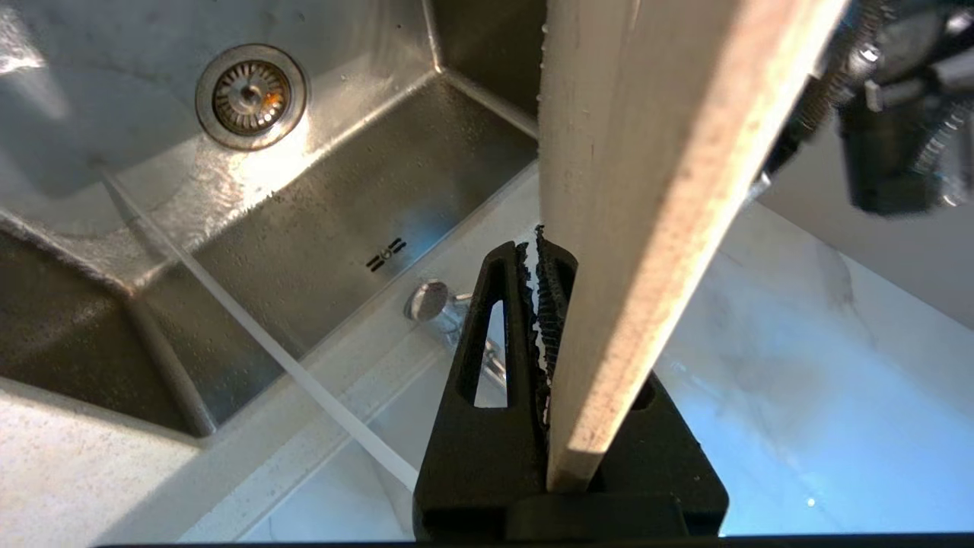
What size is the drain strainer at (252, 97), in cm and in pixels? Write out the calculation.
Real size ≈ 10.7 cm
Endpoints: (195, 97), (304, 97)
Apparent size = 304 − 195 = 109 px
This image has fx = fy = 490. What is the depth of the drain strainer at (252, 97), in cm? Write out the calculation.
Distance = focal length × real size ÷ apparent size = 490 × 10.7 ÷ 109 = 48.1 cm
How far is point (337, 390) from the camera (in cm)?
56.6
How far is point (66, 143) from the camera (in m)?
0.40
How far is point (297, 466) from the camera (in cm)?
55.3
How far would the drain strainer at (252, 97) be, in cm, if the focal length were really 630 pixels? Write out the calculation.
Distance = focal length × real size ÷ apparent size = 630 × 10.7 ÷ 109 = 61.8 cm
